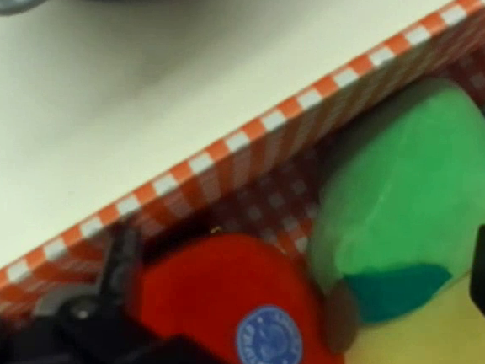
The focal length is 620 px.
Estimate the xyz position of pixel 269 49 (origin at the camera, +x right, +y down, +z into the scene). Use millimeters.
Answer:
(11, -55, 255)

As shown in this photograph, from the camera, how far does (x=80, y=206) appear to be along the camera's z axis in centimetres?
24.9

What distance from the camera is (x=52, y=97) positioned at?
243 millimetres

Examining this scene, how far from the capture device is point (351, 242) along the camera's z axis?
0.658 ft

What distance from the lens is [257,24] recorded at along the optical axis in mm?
253

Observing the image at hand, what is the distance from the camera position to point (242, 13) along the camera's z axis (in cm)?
25.2

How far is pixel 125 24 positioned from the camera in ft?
0.80

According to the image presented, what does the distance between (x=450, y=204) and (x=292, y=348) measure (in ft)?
0.22

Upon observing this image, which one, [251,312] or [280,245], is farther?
[280,245]

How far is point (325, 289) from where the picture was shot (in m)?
0.21

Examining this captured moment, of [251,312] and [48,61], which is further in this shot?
[48,61]

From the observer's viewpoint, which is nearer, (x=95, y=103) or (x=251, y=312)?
(x=251, y=312)

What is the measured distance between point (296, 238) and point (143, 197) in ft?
0.38

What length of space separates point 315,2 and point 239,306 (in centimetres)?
13.4

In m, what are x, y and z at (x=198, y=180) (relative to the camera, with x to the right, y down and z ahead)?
(-0.011, 0.000, 0.156)

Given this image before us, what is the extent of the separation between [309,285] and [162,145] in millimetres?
85

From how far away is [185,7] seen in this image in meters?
0.25
